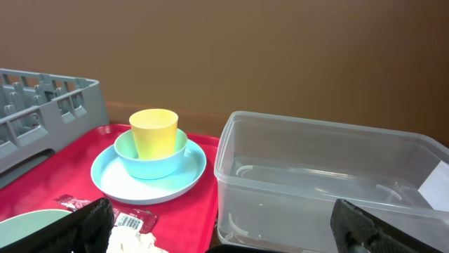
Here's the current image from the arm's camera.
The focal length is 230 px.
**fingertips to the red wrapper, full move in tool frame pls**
left: 0.109 meters, then down: 0.160 meters, then forward: 0.145 meters

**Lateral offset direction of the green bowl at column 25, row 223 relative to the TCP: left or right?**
left

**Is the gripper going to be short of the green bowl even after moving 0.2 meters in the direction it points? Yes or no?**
no

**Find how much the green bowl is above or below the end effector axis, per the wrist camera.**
down: 0.121 meters

